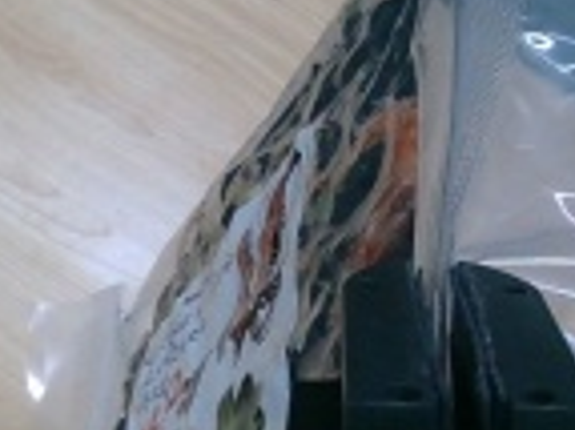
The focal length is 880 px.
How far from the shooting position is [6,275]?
1.378ft

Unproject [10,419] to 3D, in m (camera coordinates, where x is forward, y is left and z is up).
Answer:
(0.385, 0.121, -0.090)

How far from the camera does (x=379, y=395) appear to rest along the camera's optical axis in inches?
3.12

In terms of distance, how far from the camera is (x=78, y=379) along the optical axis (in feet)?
1.305

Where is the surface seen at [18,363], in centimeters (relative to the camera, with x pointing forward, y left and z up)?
(39.9, 12.0, -6.8)

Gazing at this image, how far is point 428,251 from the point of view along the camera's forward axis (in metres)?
0.102

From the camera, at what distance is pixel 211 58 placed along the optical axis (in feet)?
1.629

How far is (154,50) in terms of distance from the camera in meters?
0.495

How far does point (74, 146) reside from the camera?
0.459 metres

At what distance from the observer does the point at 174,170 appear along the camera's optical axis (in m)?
0.458

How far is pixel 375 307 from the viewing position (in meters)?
0.096
